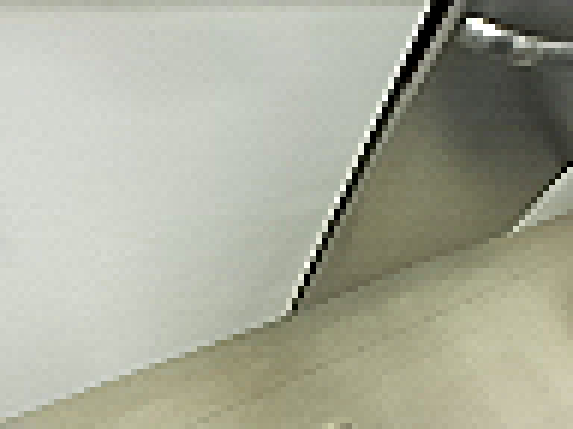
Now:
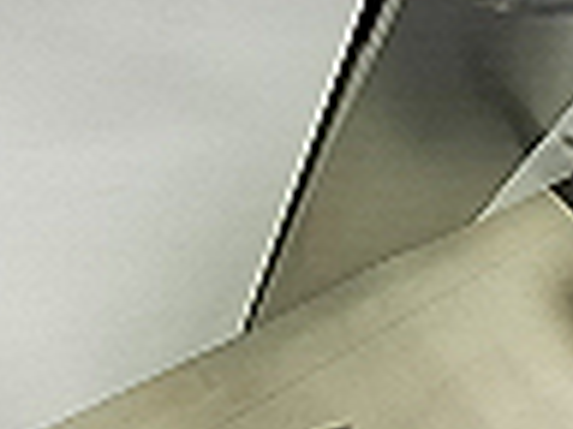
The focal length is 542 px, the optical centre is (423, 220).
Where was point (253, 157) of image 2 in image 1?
[313, 168]
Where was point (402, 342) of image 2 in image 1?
[430, 338]
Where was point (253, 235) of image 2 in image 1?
[303, 229]
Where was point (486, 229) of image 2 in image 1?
[520, 240]
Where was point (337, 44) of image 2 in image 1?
[386, 84]
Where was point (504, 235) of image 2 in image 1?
[536, 248]
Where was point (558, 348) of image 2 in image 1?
out of view
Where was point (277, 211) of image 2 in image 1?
[325, 212]
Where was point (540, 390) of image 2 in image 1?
[555, 396]
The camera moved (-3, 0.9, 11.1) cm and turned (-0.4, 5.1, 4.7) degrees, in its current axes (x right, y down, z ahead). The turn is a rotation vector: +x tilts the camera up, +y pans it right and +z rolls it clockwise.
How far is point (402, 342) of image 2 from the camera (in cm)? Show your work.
Match in image 1: (430, 338)
Lens distortion: small
With the camera's turn undone = (430, 338) rotated by (0.4, -5.1, -4.7) degrees = (391, 335)
Shift in x = 391 - 402 = -11 px
Pixels from centre = 391 - 423 = -32 px
Depth = (focal length × move right - pixels from centre × move ahead) / shift = (542 × (-3) - (-32) × 11.1) / (-11) = (-1626 - (-355.2)) / (-11) = -1270.8 / (-11) = 115.5 cm
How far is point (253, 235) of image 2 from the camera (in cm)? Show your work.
Match in image 1: (303, 229)
Lens distortion: small
With the camera's turn undone = (303, 229) rotated by (0.4, -5.1, -4.7) degrees = (252, 237)
Shift in y = 237 - 235 = 2 px, too small to triangulate
Depth by eye ≈ 69.3 cm
